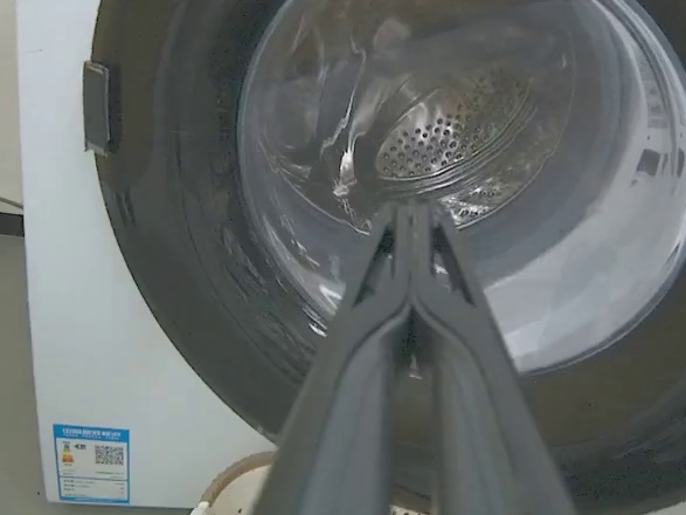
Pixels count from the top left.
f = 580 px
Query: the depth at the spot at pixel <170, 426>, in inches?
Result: 23.7 inches
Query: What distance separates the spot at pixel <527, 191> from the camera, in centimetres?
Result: 49.8 centimetres
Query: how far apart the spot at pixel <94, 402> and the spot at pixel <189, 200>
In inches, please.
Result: 9.9 inches
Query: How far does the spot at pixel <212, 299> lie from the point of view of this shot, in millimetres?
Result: 478 millimetres
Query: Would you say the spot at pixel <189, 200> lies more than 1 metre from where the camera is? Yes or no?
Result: no
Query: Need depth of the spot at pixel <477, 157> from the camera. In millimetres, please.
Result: 492 millimetres
